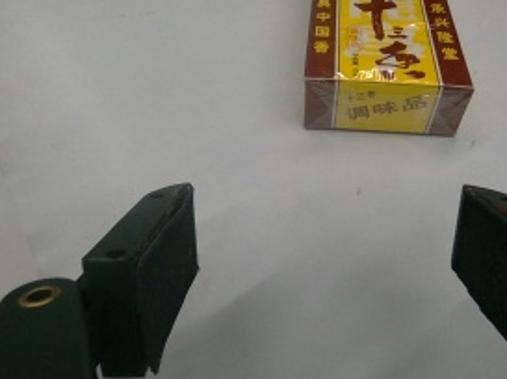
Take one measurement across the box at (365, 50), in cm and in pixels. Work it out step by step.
True size ≈ 5.7 cm
Opposite edges: (307, 50), (461, 50)
Apparent size = 461 − 307 = 154 px
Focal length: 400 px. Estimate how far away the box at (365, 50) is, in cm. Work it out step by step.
Depth = focal length × true size ÷ apparent size = 400 × 5.7 ÷ 154 = 14.8 cm
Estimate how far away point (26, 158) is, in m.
0.149
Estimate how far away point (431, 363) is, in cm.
10.4
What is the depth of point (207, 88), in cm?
17.3
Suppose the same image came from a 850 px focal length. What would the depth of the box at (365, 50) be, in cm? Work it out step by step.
Depth = focal length × true size ÷ apparent size = 850 × 5.7 ÷ 154 = 31.5 cm
